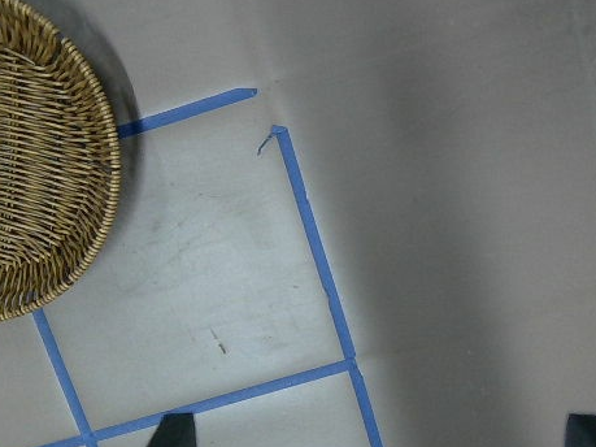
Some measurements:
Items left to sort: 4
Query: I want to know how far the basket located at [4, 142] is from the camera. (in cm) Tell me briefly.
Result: From where the picture was taken, the basket located at [4, 142] is about 46.9 cm away.
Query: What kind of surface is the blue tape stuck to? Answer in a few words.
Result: A flat grey surface
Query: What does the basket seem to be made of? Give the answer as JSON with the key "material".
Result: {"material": "wicker"}
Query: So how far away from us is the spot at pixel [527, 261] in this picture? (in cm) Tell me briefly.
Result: The z-distance from the camera to the spot at pixel [527, 261] is 47.8 cm.
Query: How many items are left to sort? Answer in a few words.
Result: 4 items
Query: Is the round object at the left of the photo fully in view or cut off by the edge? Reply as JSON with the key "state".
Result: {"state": "cut off by the edge"}
